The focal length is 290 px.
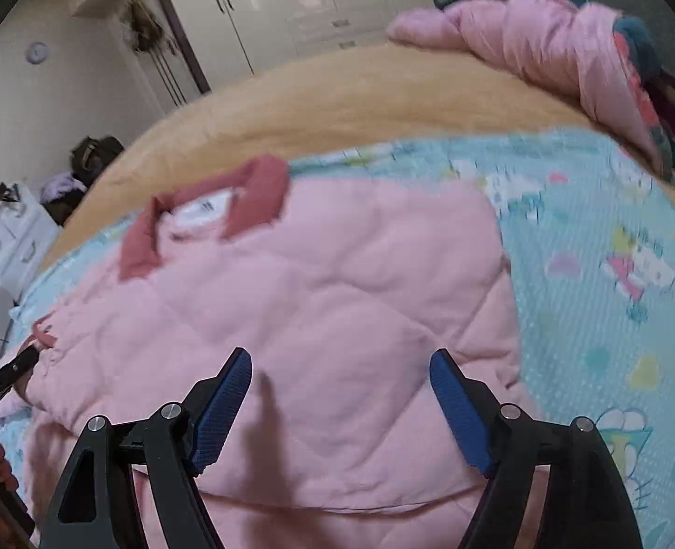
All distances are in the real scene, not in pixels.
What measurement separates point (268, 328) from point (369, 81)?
666mm

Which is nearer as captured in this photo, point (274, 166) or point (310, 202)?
point (310, 202)

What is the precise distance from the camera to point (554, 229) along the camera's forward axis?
0.197 meters

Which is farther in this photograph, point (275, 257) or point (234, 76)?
point (234, 76)

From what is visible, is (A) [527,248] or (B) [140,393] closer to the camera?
(B) [140,393]

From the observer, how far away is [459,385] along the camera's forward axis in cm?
8.5

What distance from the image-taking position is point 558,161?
0.250 metres

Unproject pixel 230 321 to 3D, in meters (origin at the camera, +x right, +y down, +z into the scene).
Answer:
(-0.061, 0.027, 0.154)

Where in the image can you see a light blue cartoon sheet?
(598, 299)

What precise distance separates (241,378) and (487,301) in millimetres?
123

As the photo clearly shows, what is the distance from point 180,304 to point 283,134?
364mm

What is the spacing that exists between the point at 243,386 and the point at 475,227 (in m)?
0.149

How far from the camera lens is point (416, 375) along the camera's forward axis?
0.395 feet

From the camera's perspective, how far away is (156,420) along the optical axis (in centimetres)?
6.2

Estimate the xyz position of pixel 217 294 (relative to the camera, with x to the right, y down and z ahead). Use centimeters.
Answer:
(-7.6, 1.2, 16.9)

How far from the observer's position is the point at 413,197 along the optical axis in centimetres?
18.1

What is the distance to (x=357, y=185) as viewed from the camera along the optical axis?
251 millimetres

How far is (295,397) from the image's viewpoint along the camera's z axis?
12.3 centimetres
